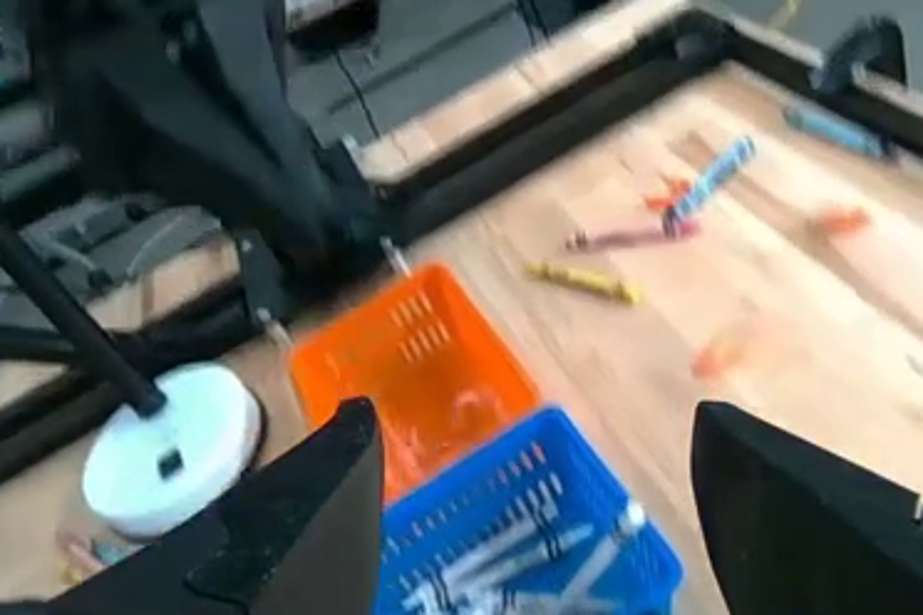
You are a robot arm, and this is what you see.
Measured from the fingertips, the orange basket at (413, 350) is 42.8 cm away.
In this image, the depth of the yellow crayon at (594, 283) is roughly 52.1 cm.
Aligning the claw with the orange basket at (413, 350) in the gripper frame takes 5.2 cm to the left and 16.5 cm down.
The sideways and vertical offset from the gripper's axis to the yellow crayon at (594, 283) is 6.6 cm to the right and 11.9 cm down.
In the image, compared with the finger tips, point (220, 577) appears lower.
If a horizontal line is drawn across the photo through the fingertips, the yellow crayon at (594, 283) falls above it.
